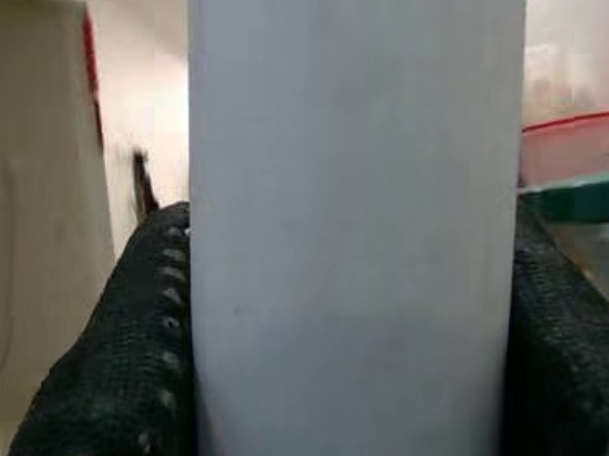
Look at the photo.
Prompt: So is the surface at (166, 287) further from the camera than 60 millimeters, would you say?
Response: Yes.

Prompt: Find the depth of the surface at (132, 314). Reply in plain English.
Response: Roughly 68 millimeters.

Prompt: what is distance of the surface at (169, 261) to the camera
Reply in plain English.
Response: 74 millimeters, roughly.

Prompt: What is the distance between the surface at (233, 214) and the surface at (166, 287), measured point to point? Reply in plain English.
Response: approx 16 millimeters

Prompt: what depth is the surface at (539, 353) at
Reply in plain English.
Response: Roughly 66 millimeters from the viewpoint.

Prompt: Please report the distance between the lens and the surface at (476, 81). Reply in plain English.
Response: Depth: 59 millimeters.

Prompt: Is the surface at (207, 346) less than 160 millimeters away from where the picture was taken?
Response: Yes.

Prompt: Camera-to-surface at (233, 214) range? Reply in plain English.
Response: That's 60 millimeters.

